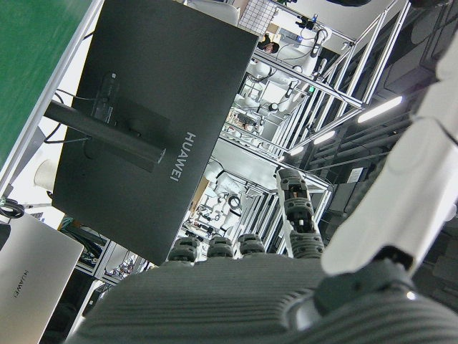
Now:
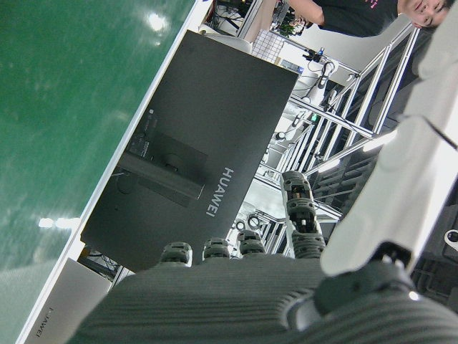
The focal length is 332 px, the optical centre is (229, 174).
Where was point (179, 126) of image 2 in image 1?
[142, 90]
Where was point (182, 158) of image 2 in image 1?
[145, 122]
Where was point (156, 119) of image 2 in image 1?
[118, 83]
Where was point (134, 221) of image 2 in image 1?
[101, 186]
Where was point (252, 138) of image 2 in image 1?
[214, 102]
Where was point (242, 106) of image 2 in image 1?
[202, 69]
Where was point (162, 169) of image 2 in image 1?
[121, 133]
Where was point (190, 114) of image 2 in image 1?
[152, 78]
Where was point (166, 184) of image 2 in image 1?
[126, 148]
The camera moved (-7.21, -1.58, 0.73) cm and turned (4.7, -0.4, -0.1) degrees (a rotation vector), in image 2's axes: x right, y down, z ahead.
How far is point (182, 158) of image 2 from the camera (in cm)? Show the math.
Same point in image 1: (145, 122)
Lens distortion: small
Without the rotation = (145, 122) rotated by (-4.7, 0.4, 0.1) degrees = (148, 150)
Shift in x = 148 - 182 = -34 px
Pixels from centre = 148 - 229 = -81 px
Depth = (focal length × move right - pixels from centre × move ahead) / shift = (332 × (-7.21) - (-81) × 0.73) / (-34) = (-2393.72 - (-59.13)) / (-34) = -2334.59 / (-34) = 68.7 cm
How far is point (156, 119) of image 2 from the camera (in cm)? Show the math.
Same point in image 1: (118, 83)
Lens distortion: small
Without the rotation = (118, 83) rotated by (-4.7, 0.4, 0.1) degrees = (123, 112)
Shift in x = 123 - 156 = -33 px
Pixels from centre = 123 - 229 = -106 px
Depth = (focal length × move right - pixels from centre × move ahead) / shift = (332 × (-7.21) - (-106) × 0.73) / (-33) = (-2393.72 - (-77.38)) / (-33) = -2316.34 / (-33) = 70.2 cm
